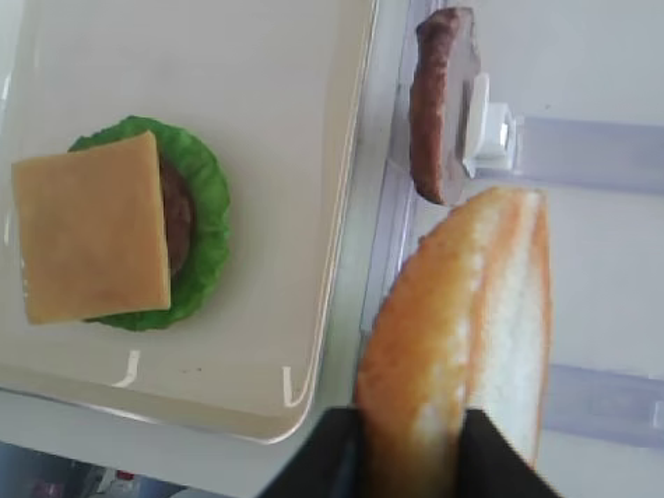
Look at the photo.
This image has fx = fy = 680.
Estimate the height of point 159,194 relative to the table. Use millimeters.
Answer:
It's 53 millimeters up.
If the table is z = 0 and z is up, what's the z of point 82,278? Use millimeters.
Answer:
Its height is 55 millimeters.
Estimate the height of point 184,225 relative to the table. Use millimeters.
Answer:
Its height is 39 millimeters.
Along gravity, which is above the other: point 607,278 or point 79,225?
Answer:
Point 79,225 is higher.
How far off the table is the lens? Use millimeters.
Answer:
It's 358 millimeters up.
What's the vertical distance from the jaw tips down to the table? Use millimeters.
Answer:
I'd estimate 238 millimeters.
